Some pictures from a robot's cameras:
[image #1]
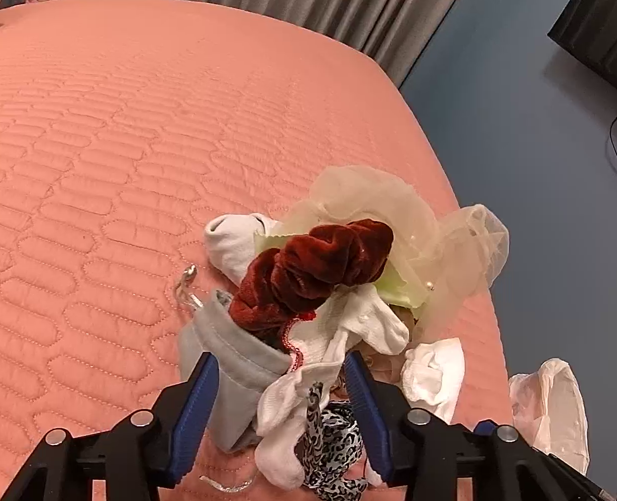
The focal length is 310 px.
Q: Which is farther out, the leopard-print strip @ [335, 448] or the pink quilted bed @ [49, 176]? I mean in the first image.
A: The pink quilted bed.
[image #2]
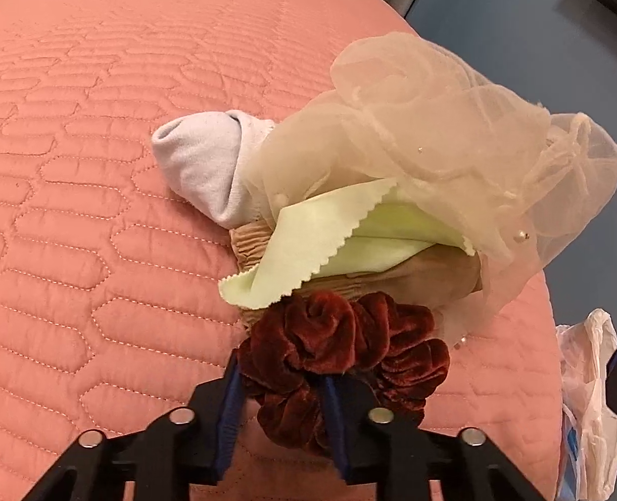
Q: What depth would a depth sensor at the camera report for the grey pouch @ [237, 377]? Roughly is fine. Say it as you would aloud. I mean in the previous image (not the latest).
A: Fourteen centimetres.
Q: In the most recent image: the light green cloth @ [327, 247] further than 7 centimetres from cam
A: Yes.
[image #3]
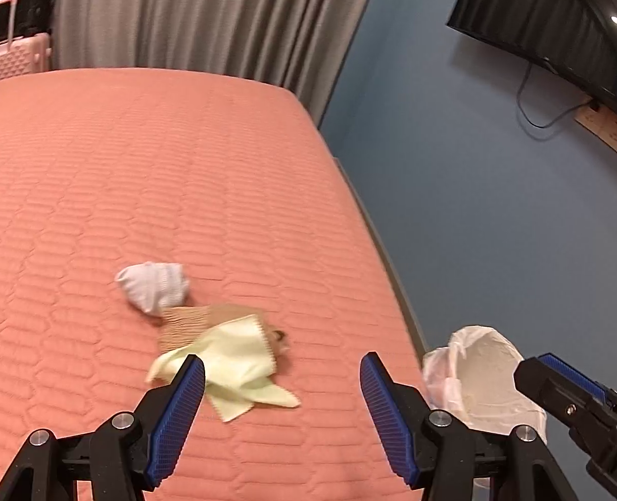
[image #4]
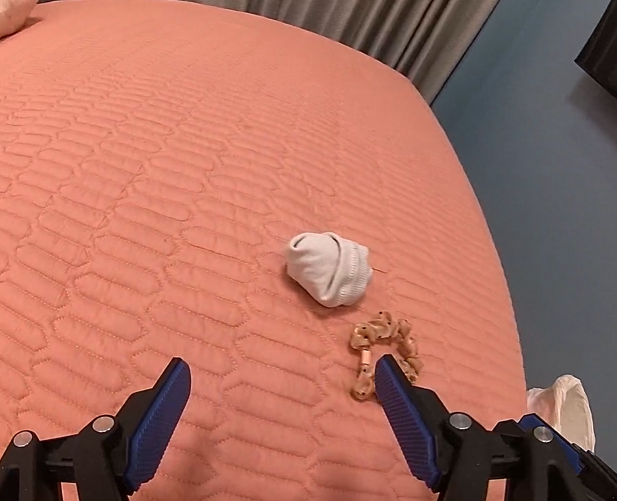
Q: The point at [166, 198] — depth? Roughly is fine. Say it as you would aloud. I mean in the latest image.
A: Twenty-five centimetres.
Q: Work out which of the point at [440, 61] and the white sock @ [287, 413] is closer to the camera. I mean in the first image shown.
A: The white sock @ [287, 413].
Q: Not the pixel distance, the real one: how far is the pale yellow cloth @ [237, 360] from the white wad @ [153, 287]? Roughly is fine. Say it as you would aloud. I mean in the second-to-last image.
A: Eleven centimetres.
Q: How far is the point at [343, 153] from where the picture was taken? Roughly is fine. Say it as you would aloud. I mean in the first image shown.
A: Thirty-nine centimetres.
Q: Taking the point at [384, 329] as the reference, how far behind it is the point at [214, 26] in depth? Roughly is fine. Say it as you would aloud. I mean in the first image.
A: Forty-four centimetres.
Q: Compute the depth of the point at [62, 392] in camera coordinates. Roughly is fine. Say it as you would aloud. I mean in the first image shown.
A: Twelve centimetres.
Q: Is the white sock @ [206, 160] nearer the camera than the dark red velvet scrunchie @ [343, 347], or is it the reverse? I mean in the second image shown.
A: The dark red velvet scrunchie.
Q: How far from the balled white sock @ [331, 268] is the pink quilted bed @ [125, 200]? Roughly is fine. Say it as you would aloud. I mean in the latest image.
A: Eighteen centimetres.
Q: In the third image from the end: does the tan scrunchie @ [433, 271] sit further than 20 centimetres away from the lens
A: No.
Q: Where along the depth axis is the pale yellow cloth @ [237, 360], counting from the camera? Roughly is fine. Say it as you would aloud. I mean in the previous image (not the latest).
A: Twenty-five centimetres.
